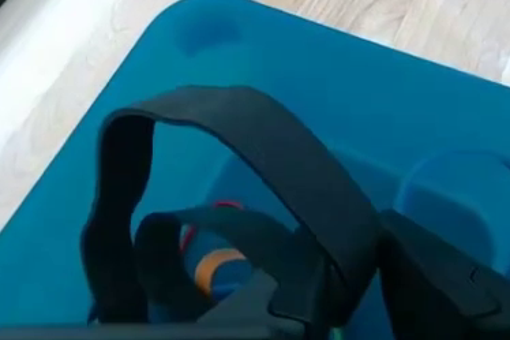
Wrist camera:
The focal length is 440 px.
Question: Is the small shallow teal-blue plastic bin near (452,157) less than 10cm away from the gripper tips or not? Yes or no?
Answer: yes

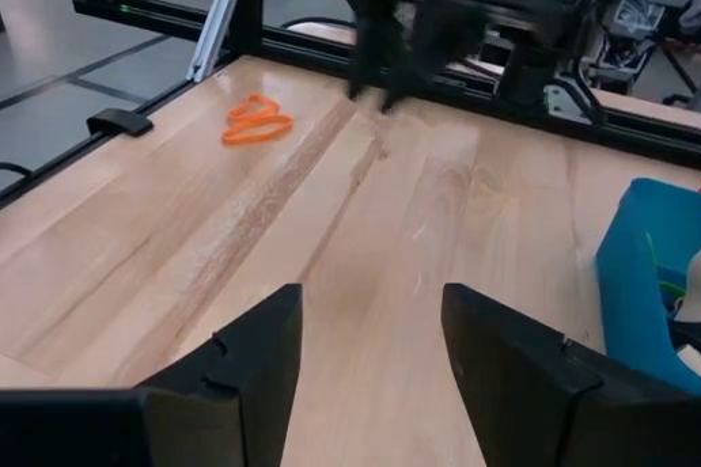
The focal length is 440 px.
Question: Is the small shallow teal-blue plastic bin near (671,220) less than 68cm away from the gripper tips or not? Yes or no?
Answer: yes

